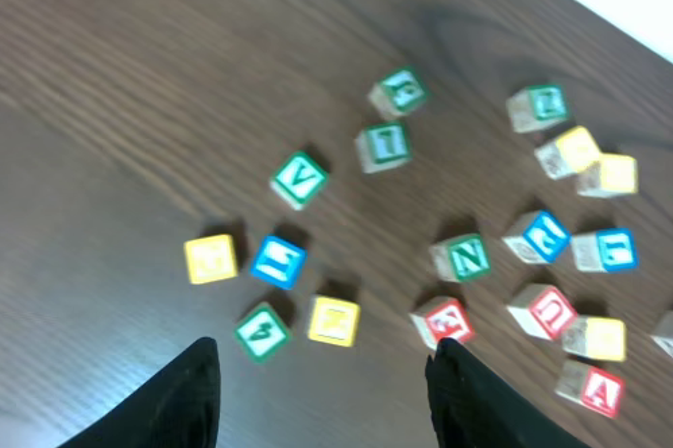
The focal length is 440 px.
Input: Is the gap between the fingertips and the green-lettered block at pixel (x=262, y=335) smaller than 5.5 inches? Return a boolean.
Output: False
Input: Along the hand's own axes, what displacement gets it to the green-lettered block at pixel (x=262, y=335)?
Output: 1.6 inches left, 5.4 inches down, 6.4 inches forward
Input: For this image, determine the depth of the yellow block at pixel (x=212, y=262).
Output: About 12.0 inches
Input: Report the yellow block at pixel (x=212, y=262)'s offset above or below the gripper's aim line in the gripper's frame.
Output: 3.7 inches down
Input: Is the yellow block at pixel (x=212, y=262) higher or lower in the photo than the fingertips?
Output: Higher
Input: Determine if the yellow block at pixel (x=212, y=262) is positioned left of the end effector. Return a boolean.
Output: True
